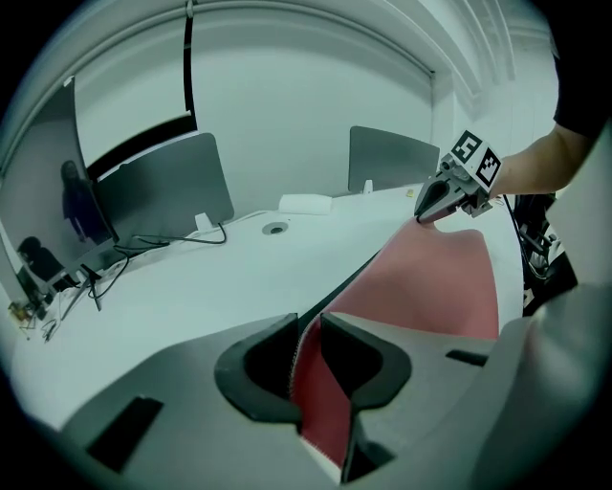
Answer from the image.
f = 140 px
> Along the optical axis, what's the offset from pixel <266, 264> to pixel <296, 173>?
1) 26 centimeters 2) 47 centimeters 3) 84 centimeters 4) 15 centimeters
1
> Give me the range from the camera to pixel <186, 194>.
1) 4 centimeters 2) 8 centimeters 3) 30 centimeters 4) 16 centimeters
3
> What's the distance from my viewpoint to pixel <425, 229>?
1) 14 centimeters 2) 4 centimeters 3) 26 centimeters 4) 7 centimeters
3
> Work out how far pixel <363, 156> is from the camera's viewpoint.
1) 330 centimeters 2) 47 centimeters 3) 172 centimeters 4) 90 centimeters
2
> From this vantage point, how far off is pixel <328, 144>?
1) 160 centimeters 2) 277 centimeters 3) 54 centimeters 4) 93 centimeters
3
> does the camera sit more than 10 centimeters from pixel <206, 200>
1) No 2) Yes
2
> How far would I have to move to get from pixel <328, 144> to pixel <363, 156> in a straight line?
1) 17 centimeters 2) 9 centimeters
1
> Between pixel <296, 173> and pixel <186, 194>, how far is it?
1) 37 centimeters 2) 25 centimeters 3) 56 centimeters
1
